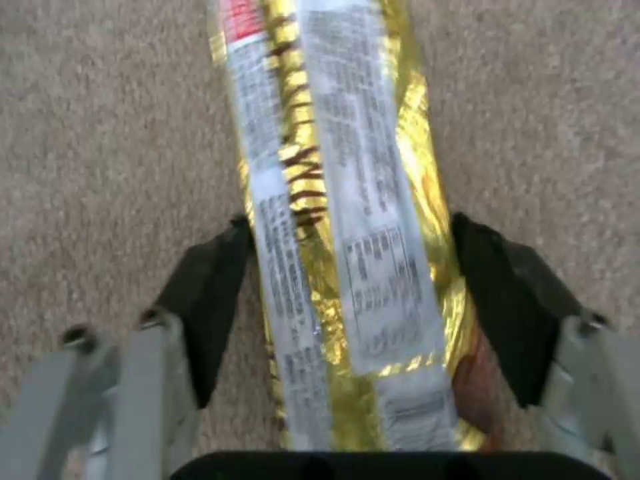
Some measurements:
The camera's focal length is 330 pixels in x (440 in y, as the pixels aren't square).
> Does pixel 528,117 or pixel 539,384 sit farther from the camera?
pixel 528,117
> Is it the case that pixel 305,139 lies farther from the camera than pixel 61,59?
no
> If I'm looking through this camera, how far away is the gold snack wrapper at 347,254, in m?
0.105 m
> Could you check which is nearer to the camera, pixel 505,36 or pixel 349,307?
pixel 349,307
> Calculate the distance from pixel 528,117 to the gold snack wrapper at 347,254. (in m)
0.083 m
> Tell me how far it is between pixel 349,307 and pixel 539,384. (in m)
0.053 m
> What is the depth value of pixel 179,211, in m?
0.125 m
